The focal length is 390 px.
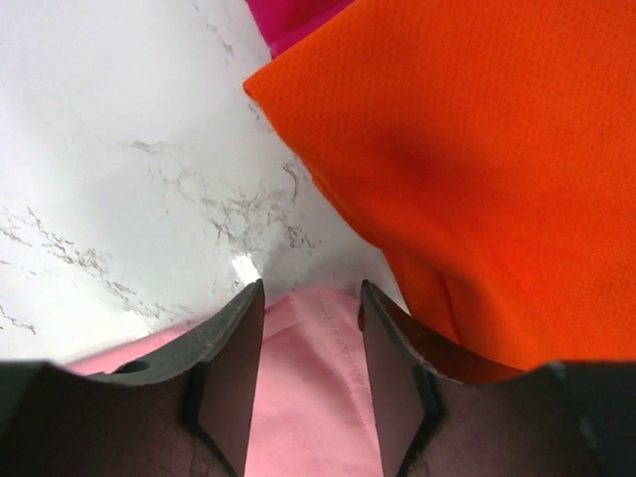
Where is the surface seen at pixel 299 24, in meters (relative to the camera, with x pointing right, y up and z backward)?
(-0.004, 0.057, -0.103)

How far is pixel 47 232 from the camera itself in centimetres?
16.3

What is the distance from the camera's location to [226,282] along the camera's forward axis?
0.16 m

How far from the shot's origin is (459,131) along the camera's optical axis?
0.08 meters

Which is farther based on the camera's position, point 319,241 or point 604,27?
point 319,241

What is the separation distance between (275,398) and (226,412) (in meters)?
0.08

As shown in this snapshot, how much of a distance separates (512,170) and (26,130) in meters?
0.18

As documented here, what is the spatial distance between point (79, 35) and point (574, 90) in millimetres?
162

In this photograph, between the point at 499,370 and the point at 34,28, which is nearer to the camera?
the point at 499,370

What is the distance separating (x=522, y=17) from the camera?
78 mm

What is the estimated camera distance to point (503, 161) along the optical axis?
8.3 centimetres

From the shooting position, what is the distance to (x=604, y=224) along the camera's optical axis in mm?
87

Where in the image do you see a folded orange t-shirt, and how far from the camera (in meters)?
(477,169), 0.083 meters

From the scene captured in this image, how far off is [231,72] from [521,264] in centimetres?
11.4

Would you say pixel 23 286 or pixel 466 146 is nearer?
pixel 466 146

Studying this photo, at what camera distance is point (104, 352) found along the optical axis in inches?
6.84

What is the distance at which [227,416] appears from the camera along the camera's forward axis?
0.301ft

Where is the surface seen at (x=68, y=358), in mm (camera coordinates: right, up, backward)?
(-114, -55, -177)
